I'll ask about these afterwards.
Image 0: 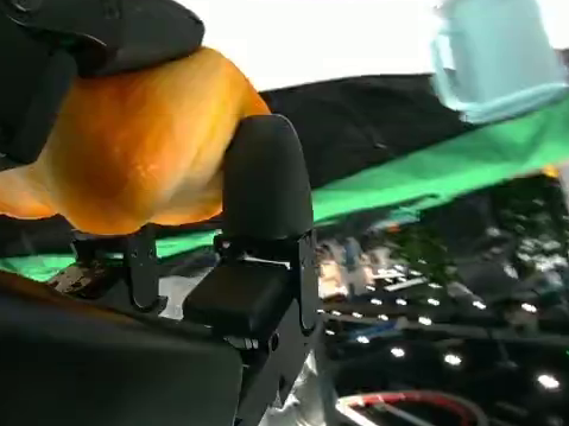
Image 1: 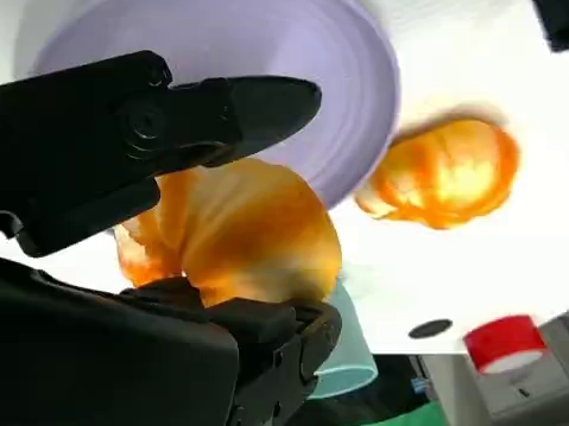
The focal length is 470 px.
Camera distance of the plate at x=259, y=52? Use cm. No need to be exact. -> 24
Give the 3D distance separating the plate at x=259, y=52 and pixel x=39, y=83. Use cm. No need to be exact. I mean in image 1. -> 18
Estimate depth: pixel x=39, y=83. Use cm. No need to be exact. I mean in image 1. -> 7
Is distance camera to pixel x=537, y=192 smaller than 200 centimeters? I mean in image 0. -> no
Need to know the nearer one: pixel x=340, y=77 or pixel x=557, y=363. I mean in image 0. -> pixel x=340, y=77
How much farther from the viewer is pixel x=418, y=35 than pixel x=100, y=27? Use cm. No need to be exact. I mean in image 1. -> 6
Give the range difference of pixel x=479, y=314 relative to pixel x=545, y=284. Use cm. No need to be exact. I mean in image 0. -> 92
